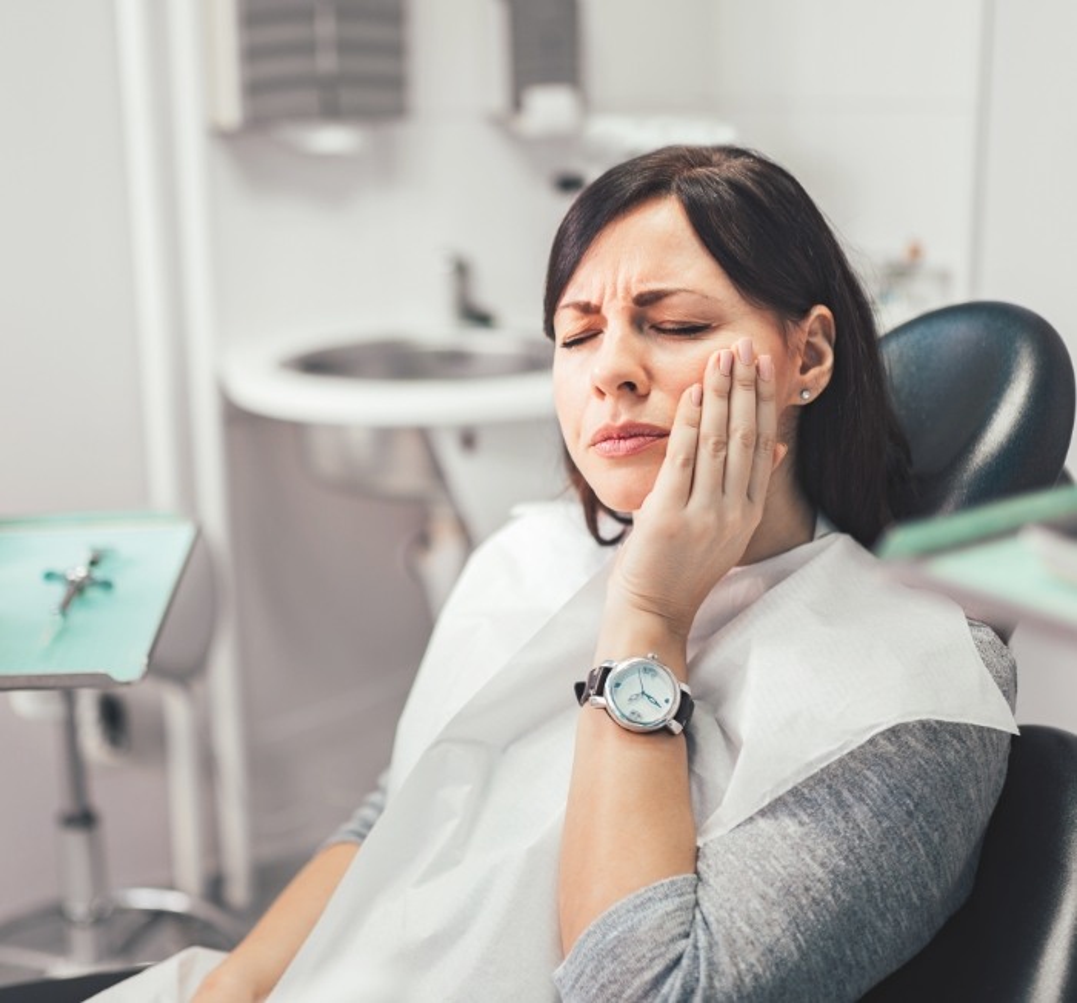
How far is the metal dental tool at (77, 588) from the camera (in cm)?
137.3
